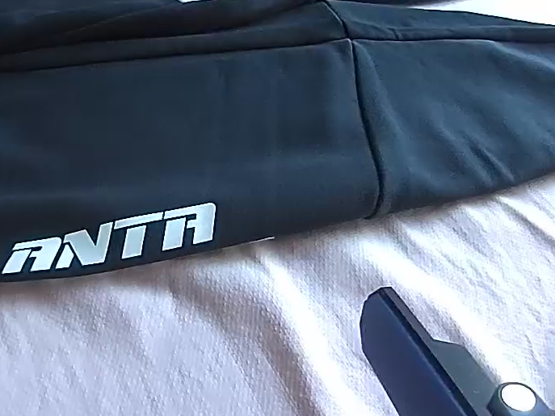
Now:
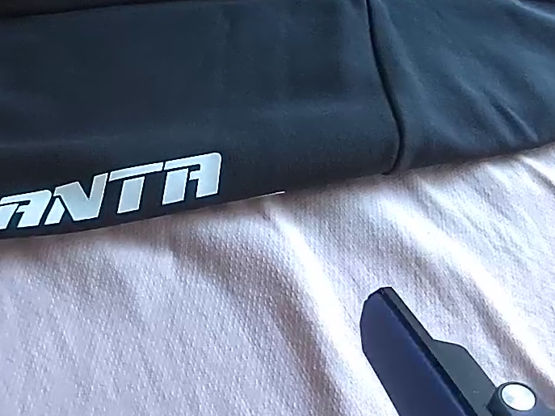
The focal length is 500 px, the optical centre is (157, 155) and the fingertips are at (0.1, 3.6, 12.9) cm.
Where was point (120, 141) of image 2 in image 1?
[124, 192]
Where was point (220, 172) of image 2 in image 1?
[215, 221]
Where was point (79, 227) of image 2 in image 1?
[87, 271]
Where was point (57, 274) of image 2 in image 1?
[67, 314]
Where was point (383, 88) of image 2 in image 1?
[366, 138]
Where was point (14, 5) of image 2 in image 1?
[22, 59]
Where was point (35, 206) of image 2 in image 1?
[46, 251]
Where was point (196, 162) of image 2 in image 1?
[193, 212]
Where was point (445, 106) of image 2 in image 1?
[425, 153]
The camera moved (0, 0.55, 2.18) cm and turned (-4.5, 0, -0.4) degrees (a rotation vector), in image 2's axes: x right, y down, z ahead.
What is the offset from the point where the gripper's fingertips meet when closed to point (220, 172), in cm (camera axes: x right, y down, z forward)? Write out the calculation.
Match in image 1: (215, 221)
Lens distortion: small
Corrected for the turn = (215, 221) rotated by (4.5, 0, 0.4) degrees = (214, 182)
Disparity in y = 182 - 172 = 10 px
Pixels from centre = 182 - 155 = 27 px
Depth = (focal length * move down - pixels from centre * move ahead) / disparity = (500 * 0.55 - 27 * 2.18) / 10 = (275 - 58.86) / 10 = 216.14 / 10 = 21.6 cm
Right of the camera = (x - centre x) * depth / focal length = (220 - 157) * 21.6 / 500 = 2.7 cm
Down from the camera = (y - centre y) * depth / focal length = (172 - 155) * 21.6 / 500 = 0.7 cm
Offset = (right, down, depth) - fingertips = (2.7, 0.7, 21.6) - (0.1, 3.6, 12.9) = (2.6, -2.9, 8.7) cm
If I closed now, would that point be between the fingertips? no
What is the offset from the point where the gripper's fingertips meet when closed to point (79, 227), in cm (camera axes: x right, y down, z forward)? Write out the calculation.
Match in image 1: (87, 271)
Lens distortion: small
Corrected for the turn = (87, 271) rotated by (4.5, 0, 0.4) degrees = (87, 230)
Disparity in x = 87 - 79 = 8 px, too small to triangulate
Depth: about 20.4 cm
Right of the camera = (x - centre x) * depth / focal length = (79 - 157) * 20.4 / 500 = -3.2 cm
Down from the camera = (y - centre y) * depth / focal length = (227 - 155) * 20.4 / 500 = 2.9 cm
Offset = (right, down, depth) - fingertips = (-3.2, 2.9, 20.4) - (0.1, 3.6, 12.9) = (-3.3, -0.7, 7.5) cm
If I closed now, would that point be between the fingertips? no
